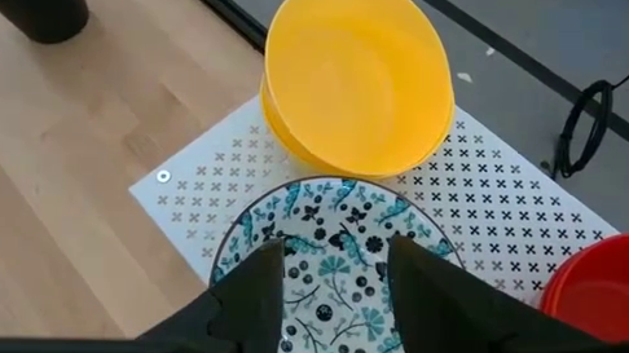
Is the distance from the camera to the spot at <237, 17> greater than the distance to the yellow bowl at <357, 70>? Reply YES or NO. YES
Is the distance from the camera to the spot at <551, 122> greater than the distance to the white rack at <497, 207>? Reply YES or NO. YES
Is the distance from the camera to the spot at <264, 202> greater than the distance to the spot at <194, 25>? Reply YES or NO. NO
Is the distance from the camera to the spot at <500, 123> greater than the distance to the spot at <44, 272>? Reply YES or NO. YES
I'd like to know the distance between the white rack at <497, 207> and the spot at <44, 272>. 39.1 cm
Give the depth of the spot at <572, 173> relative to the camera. 133.2 cm
